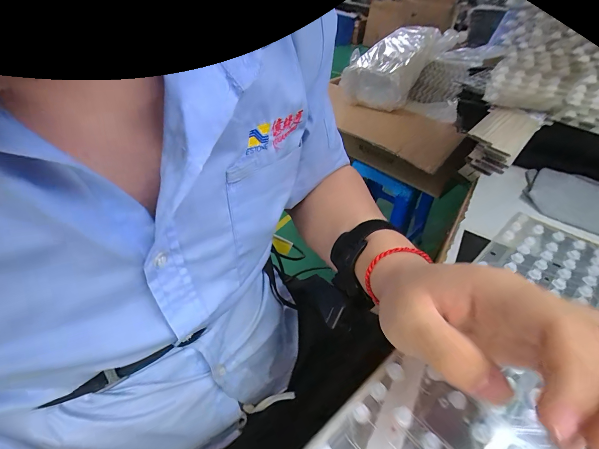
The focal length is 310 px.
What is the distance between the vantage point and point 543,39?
371mm

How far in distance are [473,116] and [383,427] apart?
393mm

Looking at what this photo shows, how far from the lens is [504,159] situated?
350 millimetres

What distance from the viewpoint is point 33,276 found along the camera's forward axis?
169mm

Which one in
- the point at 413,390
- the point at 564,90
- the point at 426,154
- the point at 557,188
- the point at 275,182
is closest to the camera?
the point at 413,390

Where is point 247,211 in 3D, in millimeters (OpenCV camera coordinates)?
(-40, -10, 239)

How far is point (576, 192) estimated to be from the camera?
41.6cm

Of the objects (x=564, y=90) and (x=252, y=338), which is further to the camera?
(x=564, y=90)

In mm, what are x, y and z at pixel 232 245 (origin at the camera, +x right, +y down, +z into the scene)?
(-54, 17, 248)

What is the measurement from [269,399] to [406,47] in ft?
3.30

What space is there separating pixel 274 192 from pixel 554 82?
35.5cm

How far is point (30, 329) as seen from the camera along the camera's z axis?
17.9 centimetres

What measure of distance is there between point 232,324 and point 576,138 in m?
0.48

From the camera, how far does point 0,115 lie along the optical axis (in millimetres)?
124

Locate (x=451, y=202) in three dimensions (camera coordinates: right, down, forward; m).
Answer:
(0.431, -0.063, 0.871)

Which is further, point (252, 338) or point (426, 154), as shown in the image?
point (426, 154)

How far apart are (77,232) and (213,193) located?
80 millimetres

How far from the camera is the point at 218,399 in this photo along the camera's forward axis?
0.29 metres

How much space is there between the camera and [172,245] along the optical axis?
21.1 centimetres

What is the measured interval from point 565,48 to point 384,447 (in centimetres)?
45.4

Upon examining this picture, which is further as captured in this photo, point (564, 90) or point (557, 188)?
point (557, 188)

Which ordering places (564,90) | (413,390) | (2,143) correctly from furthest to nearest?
1. (564,90)
2. (413,390)
3. (2,143)

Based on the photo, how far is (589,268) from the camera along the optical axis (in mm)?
318
